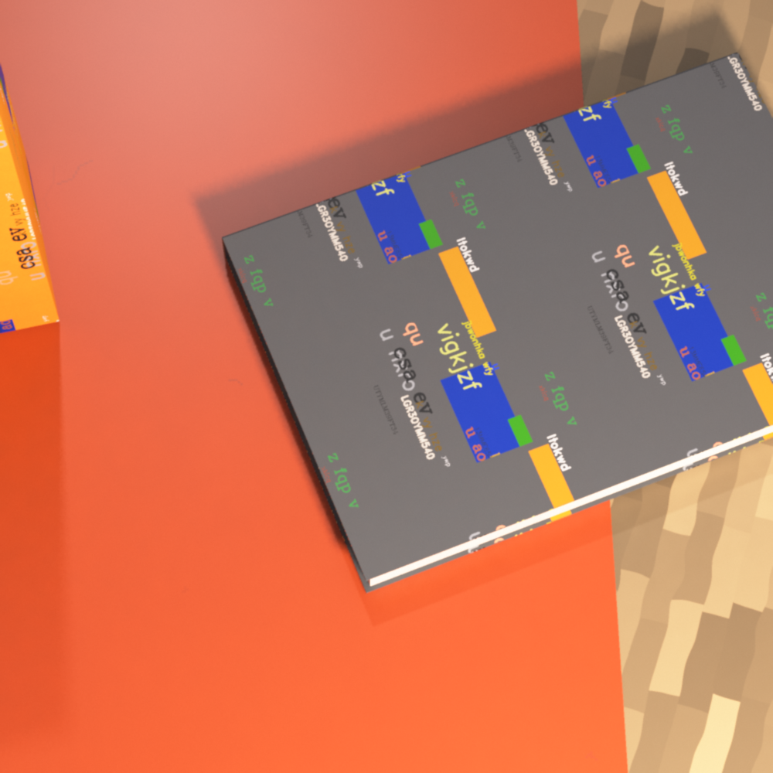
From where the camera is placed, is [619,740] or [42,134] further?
[42,134]

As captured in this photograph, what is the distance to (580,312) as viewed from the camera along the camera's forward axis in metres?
0.85

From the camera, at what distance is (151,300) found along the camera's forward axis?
863mm

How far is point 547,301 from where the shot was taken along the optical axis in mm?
848

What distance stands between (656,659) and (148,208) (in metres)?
0.23

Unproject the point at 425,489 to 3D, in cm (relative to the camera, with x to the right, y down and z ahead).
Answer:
(1.3, 3.3, 82.2)

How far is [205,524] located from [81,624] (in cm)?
5.2

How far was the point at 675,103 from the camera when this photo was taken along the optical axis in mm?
877

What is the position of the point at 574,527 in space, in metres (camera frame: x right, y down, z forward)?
(0.062, 0.046, 0.832)

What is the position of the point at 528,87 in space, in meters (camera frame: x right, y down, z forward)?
(0.050, -0.105, 0.895)

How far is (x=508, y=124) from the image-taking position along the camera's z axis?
0.89 metres

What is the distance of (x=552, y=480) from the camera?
82.3 centimetres

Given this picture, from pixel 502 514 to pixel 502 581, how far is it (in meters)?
0.02

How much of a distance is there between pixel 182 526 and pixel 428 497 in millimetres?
82

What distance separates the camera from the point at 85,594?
822mm

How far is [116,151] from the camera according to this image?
88.4 cm

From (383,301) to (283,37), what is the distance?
11.6cm

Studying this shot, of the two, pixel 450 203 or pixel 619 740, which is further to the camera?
pixel 450 203

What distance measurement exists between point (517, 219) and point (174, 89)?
133mm

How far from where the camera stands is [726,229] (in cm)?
85.8
